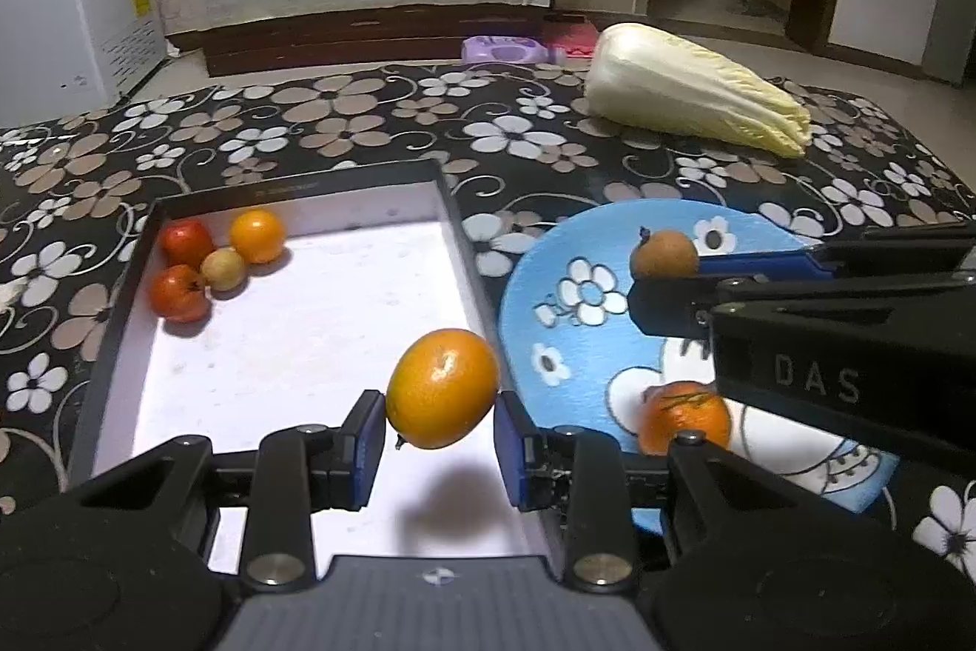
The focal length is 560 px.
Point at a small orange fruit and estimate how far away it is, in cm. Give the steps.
Location: (258, 233)
Edges: (240, 215), (277, 257)
Span in the image = √((277 − 240)² + (257 − 215)²) = 56 px
Physical span ≈ 3.2 cm
Distance = focal length × physical span ÷ span in the image = 560 × 3.2 ÷ 56 = 32.0 cm
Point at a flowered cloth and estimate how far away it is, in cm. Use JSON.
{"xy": [4, 263], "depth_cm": 32.6}
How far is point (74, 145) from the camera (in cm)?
45.7
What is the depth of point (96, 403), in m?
0.199
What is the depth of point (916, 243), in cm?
11.3
